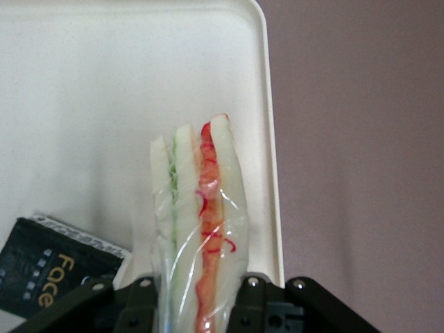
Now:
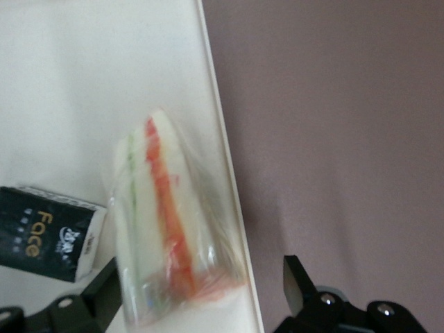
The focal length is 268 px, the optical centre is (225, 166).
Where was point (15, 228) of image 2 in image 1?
[30, 271]
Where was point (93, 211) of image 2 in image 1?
[121, 259]
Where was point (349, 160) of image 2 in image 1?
[401, 231]
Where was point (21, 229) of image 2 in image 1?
[37, 274]
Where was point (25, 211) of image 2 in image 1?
[44, 252]
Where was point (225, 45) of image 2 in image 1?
[284, 88]
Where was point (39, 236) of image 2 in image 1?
[57, 284]
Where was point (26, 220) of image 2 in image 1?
[43, 263]
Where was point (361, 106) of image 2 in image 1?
[421, 173]
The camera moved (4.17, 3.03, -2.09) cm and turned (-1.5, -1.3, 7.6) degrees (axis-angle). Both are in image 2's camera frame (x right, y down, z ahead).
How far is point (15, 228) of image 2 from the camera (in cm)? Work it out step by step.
Match in image 1: (30, 271)
Lens distortion: small
With the camera's turn undone = (30, 271) rotated by (1.5, 1.3, -7.6) degrees = (56, 285)
Shift in y = 285 − 228 = 57 px
Pixels from centre = 285 − 166 = 119 px
Depth = (focal length × move down − pixels from centre × move ahead) / shift = (268 × 3.03 − 119 × (-2.09)) / 57 = (812.04 − (-248.71)) / 57 = 1060.75 / 57 = 18.6 cm
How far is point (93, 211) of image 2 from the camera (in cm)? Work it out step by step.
Match in image 1: (121, 259)
Lens distortion: small
With the camera's turn undone = (121, 259) rotated by (1.5, 1.3, -7.6) degrees = (141, 263)
Shift in y = 263 − 211 = 52 px
Pixels from centre = 263 − 166 = 97 px
Depth = (focal length × move down − pixels from centre × move ahead) / shift = (268 × 3.03 − 97 × (-2.09)) / 52 = (812.04 − (-202.73)) / 52 = 1014.77 / 52 = 19.5 cm
